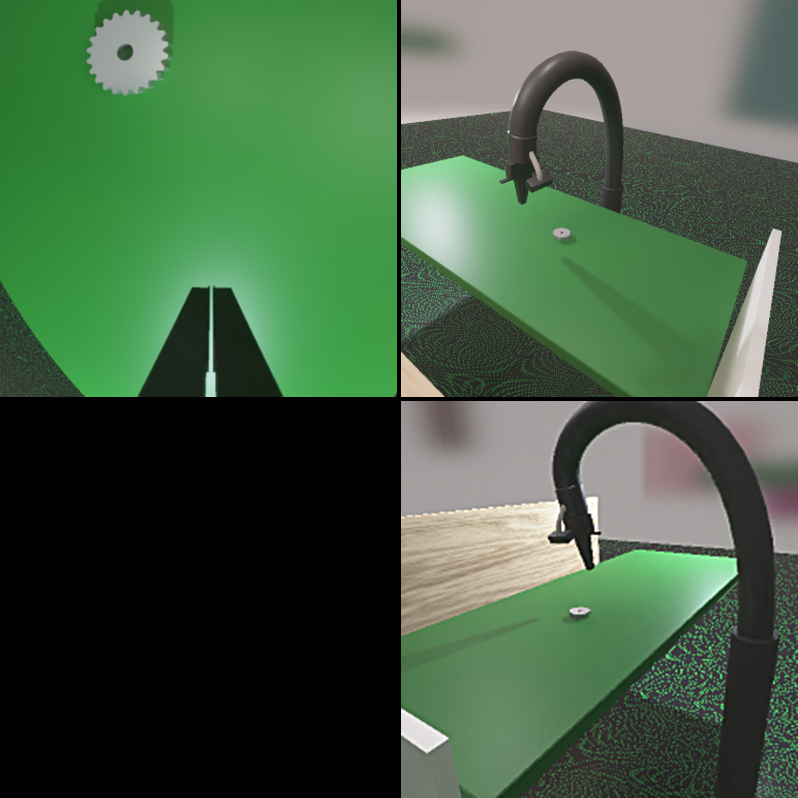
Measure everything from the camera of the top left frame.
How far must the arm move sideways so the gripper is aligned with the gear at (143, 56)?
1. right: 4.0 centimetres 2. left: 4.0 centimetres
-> 2. left: 4.0 centimetres
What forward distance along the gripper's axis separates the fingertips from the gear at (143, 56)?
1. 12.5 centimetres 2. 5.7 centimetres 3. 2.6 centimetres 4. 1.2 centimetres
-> 2. 5.7 centimetres
